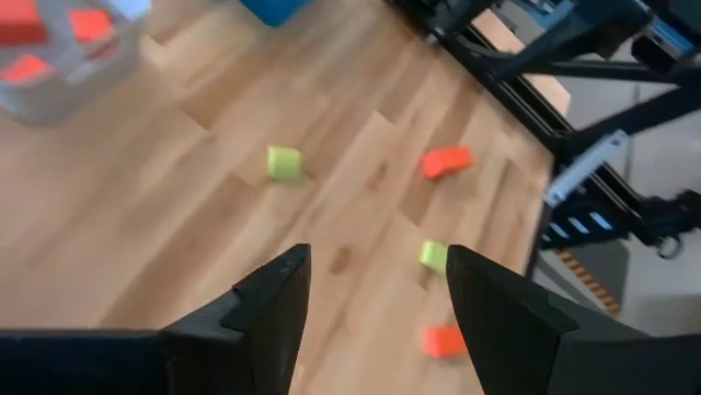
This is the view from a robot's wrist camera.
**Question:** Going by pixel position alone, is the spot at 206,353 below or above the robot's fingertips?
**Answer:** below

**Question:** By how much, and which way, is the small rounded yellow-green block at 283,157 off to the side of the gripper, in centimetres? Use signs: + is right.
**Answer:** -8.5

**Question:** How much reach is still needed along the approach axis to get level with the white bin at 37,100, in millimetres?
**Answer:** 176

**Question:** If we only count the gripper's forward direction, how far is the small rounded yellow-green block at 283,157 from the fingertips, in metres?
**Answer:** 0.273

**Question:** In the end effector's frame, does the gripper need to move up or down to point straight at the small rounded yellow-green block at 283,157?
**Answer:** down

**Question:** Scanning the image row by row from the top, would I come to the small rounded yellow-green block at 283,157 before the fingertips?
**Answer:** yes

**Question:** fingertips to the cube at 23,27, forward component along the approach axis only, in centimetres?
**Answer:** 22.8

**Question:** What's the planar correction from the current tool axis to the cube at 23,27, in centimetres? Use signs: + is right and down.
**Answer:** (-28.5, -9.0)

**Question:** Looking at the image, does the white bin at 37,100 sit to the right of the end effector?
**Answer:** no

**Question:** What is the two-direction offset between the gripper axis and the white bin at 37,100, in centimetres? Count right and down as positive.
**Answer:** (-24.7, -3.6)

